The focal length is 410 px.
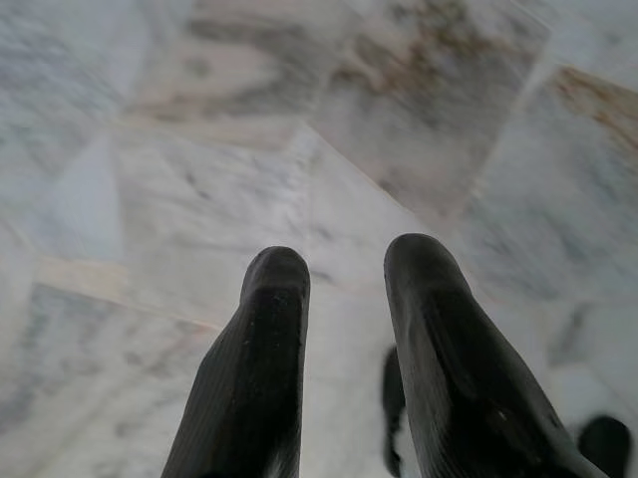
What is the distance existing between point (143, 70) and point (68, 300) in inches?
18.55

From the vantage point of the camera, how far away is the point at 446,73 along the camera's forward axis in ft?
2.287

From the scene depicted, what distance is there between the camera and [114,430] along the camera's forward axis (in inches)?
25.63

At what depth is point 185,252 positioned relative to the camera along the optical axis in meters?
0.686

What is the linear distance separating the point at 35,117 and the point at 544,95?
98.4 cm

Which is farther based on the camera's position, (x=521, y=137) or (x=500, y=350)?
(x=521, y=137)

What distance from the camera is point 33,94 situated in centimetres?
84.1

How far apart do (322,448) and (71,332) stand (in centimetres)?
46.0

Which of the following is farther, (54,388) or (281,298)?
(54,388)

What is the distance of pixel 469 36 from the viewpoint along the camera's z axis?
2.322ft

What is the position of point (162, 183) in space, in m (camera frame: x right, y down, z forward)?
(-0.284, -0.103, 0.717)

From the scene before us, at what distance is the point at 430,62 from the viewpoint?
0.702 m

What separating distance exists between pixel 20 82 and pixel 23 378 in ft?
1.996

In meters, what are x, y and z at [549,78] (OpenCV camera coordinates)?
(0.392, -0.283, 0.693)

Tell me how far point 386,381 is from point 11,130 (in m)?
0.889

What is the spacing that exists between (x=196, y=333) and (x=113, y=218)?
25.8 cm

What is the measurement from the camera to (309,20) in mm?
758

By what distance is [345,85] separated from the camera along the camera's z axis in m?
0.709

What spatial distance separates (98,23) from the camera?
850mm

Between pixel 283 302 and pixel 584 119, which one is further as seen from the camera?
pixel 584 119

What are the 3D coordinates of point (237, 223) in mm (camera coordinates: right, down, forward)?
(-143, -30, 685)
